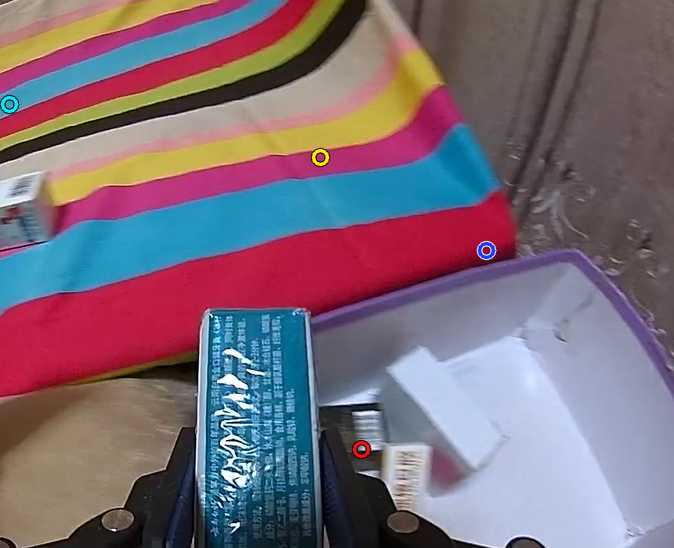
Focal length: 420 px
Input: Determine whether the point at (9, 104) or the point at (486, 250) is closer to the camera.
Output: point at (486, 250)
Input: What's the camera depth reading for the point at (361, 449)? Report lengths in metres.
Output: 0.256
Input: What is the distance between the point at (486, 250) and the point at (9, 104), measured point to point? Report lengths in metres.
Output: 0.599
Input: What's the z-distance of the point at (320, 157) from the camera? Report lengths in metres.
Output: 0.364
